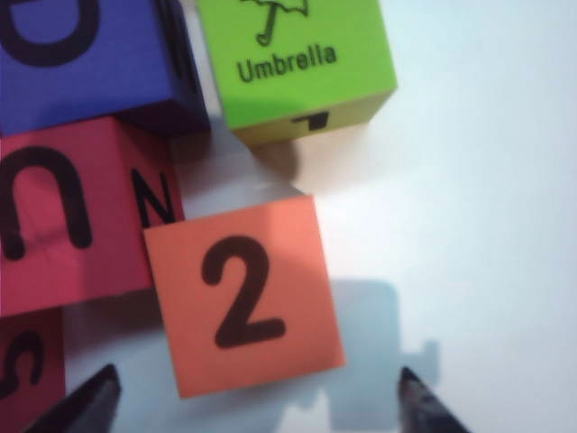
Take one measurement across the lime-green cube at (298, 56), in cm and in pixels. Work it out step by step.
Real span ≈ 5.0 cm
Edges: (212, 75), (386, 37)
Apparent span = √((386 − 212)² + (75 − 37)²) = 178 px
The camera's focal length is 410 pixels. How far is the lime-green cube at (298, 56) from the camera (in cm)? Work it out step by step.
Depth = focal length × real span ÷ apparent span = 410 × 5.0 ÷ 178 = 11.5 cm
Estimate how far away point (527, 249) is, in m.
0.166
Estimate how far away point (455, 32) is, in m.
0.163
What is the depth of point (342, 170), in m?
0.166
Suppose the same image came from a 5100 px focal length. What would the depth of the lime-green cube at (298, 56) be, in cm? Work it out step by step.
Depth = focal length × real span ÷ apparent span = 5100 × 5.0 ÷ 178 = 143.3 cm
